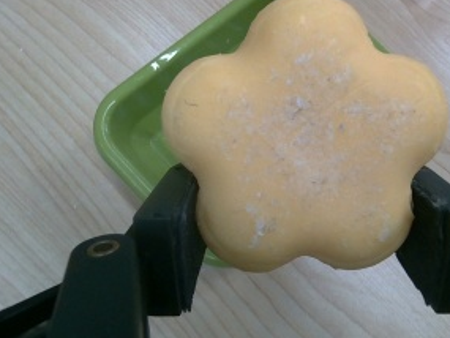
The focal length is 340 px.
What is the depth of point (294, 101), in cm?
6.9
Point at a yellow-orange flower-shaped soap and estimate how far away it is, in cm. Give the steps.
Pixel: (307, 127)
Edges: (200, 228), (418, 61)
Apparent span = sqrt((418 - 200)^2 + (228 - 61)^2) = 275 px
Real span: about 6.0 cm
Distance from the camera = focal length * real span / apparent span = 340 * 6.0 / 275 = 7.4 cm
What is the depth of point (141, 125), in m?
0.161
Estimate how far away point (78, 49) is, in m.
0.182
